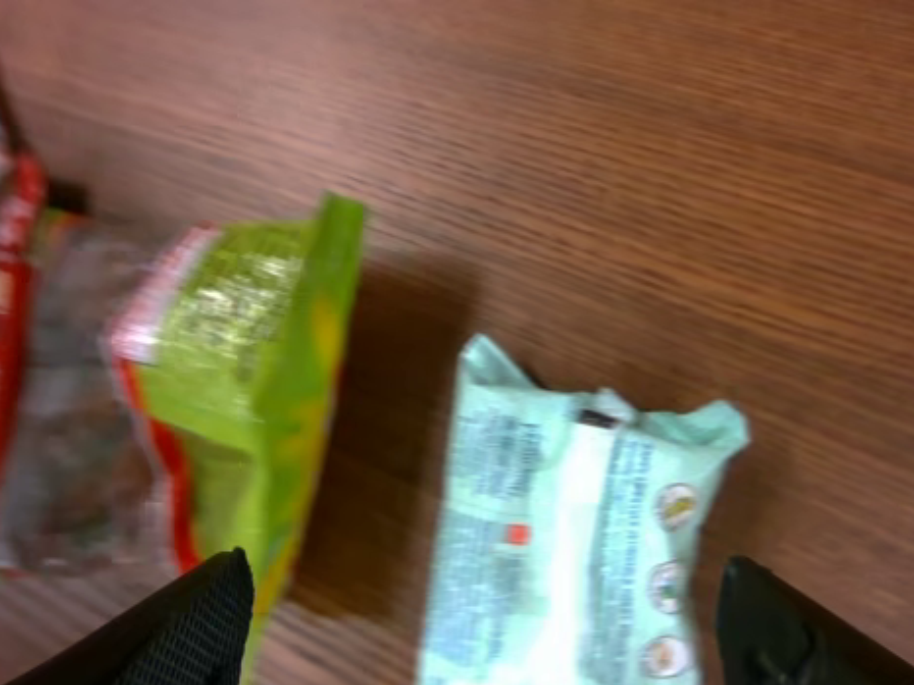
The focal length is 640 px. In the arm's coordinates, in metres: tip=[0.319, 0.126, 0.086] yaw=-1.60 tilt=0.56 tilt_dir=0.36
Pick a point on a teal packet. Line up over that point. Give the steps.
Teal packet: at (581, 477)
Going straight down, the gripper lands at: (544, 512)
Offset right in the image ≈ 0.009 m
Offset up in the image ≈ 0.009 m
Image right, in the arm's axes = (cos(yaw), sin(yaw)) = (cos(-1.60), sin(-1.60)) = (-0.029, -1.000)
Image up, in the arm's axes = (-sin(yaw), cos(yaw)) = (1.000, -0.029)
Move = offset right × image right + offset up × image up = 0.009 × (-0.029, -1.000) + 0.009 × (1.000, -0.029) = (0.009, -0.009) m
New position = tip + move = (0.319, 0.126) + (0.009, -0.009) = (0.328, 0.117) m
Distance to move = √(0.009² + (-0.009)²) = 0.013 m
Lined up already (within 0.02 m)? 0.013 < 0.02, so yes
